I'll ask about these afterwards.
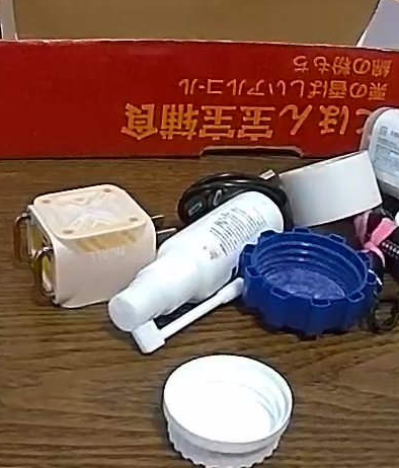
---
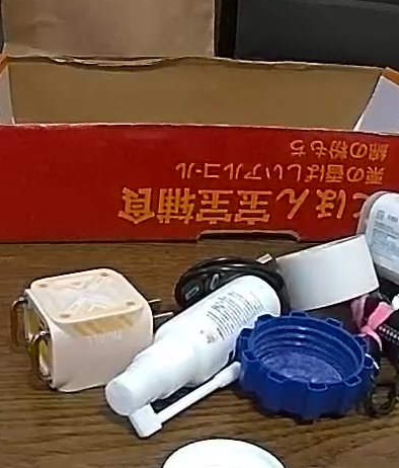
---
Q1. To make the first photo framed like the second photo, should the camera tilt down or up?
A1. up

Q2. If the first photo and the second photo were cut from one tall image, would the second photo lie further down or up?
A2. up

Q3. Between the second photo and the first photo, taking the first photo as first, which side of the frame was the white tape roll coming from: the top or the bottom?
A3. the top

